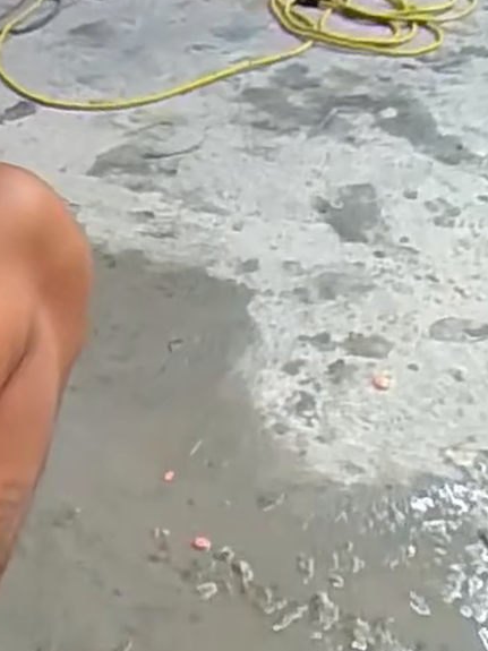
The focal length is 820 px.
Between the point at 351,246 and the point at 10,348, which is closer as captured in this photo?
the point at 10,348

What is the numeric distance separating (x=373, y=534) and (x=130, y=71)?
1.126 meters

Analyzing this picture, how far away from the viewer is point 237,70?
159.6 centimetres

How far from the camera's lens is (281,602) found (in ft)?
2.358

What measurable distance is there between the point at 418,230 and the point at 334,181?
0.181 meters

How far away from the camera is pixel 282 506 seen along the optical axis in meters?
0.792

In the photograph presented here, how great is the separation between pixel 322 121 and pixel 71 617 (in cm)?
96.5

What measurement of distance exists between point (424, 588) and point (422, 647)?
48 mm

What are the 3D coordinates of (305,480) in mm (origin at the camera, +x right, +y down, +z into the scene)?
(59, 151, 820)

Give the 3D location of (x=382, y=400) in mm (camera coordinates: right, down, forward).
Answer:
(147, 79, 900)

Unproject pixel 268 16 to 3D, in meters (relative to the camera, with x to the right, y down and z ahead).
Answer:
(0.055, -0.676, 1.783)

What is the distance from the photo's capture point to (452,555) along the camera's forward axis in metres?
0.743

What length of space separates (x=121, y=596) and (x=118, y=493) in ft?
0.354

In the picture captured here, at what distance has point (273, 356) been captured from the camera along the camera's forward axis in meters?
0.958

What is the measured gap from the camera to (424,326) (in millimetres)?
988

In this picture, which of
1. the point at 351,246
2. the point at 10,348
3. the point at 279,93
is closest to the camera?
the point at 10,348

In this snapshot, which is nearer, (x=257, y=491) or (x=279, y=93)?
(x=257, y=491)

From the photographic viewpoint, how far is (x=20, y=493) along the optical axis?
17.38 inches

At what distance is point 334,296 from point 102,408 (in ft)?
1.075

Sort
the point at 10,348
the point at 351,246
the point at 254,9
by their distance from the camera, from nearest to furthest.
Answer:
the point at 10,348, the point at 351,246, the point at 254,9

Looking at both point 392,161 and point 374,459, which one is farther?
point 392,161

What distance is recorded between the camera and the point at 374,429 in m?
0.870

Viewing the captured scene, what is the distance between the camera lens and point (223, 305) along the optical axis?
1035 millimetres
